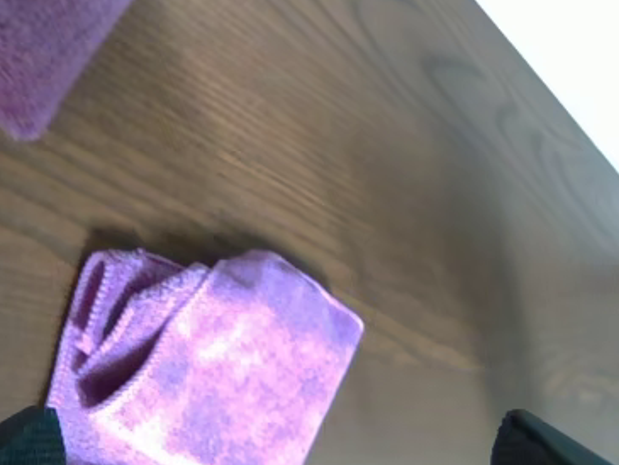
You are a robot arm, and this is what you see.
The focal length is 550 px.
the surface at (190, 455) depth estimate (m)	0.242
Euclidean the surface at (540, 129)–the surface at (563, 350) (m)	0.266
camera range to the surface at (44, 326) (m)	0.234
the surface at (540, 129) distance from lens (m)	0.646
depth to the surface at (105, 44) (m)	0.260
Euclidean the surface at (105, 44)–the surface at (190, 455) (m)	0.197
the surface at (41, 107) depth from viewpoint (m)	0.164
